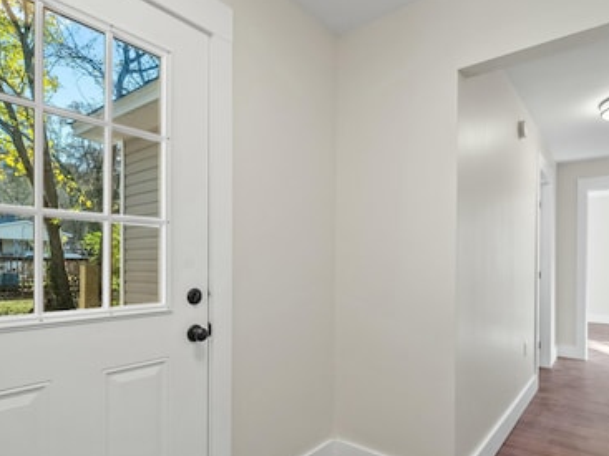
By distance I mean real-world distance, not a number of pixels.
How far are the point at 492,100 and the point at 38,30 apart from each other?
2.14m

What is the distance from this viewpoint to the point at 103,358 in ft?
4.06

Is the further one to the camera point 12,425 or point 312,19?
point 312,19

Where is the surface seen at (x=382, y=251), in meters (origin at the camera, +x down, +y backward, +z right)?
(0.13, -1.97, 0.41)

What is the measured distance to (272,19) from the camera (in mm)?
1884

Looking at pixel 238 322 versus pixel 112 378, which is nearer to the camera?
pixel 112 378

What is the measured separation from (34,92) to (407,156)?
4.81 feet

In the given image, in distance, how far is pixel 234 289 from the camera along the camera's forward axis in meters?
1.62

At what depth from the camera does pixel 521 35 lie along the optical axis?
1610mm

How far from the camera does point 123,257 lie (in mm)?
1342

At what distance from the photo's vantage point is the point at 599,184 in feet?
14.3

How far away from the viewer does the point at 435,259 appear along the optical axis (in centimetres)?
179

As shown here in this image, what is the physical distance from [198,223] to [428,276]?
1069 mm

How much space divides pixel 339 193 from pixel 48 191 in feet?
4.45

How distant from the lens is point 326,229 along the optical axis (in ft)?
6.93

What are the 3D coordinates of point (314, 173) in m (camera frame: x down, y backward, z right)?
(-0.27, -2.06, 0.06)

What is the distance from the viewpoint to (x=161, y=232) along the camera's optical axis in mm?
1417

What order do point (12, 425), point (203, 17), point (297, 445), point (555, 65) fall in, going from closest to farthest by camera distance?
point (12, 425) → point (203, 17) → point (297, 445) → point (555, 65)

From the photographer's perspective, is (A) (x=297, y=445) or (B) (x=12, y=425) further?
(A) (x=297, y=445)

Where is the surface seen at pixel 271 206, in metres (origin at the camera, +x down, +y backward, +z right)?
(-0.09, -1.80, -0.14)

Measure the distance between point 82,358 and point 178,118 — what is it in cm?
87

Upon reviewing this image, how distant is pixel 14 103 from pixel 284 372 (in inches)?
55.7

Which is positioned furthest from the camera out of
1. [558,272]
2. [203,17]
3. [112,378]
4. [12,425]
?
[558,272]
